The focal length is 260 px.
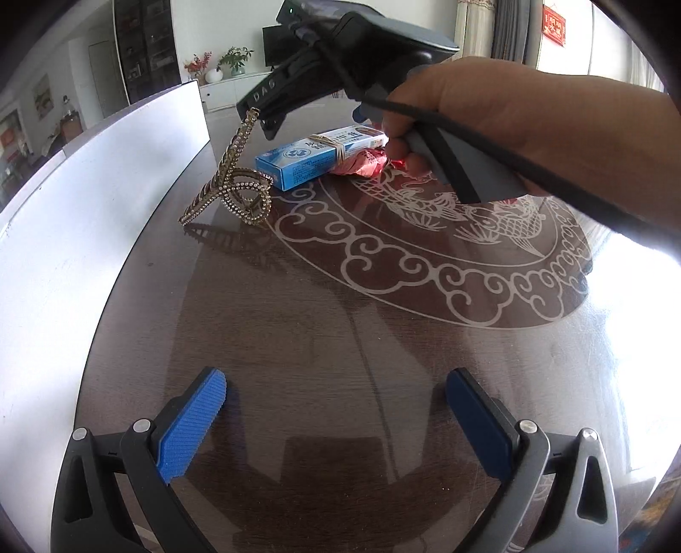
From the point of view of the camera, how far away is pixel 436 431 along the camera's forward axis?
100 millimetres

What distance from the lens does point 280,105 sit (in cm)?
13.9

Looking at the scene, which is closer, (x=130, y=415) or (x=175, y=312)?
(x=130, y=415)

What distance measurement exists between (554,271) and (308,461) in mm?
219

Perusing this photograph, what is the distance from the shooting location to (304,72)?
4.15 inches

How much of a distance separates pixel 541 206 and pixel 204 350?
33.8 centimetres

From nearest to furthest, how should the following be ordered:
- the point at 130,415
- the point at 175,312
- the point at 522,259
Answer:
the point at 130,415, the point at 175,312, the point at 522,259

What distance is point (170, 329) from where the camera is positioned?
13.0 cm

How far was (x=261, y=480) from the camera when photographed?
8.8 cm

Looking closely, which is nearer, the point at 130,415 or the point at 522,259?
the point at 130,415

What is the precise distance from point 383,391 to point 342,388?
0.74 inches

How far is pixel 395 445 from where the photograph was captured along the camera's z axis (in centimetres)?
9.8

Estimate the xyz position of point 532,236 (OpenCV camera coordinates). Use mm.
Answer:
(177, -53, 180)

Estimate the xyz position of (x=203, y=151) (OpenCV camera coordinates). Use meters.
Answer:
(-0.174, -0.192, 0.279)

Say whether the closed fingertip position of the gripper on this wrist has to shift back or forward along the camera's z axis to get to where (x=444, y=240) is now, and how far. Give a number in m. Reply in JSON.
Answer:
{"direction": "forward", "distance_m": 0.040}

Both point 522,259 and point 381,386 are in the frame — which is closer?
point 381,386

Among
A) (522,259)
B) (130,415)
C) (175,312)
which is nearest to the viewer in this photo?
(130,415)

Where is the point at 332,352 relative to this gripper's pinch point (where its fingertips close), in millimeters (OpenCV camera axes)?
(-1, -7, -7)

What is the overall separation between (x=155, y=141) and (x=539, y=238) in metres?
0.369

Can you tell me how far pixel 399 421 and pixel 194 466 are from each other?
96mm

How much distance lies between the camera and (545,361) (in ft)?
0.376

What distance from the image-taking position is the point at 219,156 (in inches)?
10.29

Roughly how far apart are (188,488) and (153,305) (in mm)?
112

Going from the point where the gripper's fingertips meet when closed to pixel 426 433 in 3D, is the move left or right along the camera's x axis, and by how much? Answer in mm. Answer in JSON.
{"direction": "right", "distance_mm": 41}

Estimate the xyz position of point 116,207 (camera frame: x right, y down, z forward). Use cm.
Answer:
(-16.6, -6.7, 14.1)

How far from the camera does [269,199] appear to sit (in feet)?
0.542

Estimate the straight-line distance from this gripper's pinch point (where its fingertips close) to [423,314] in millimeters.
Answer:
54
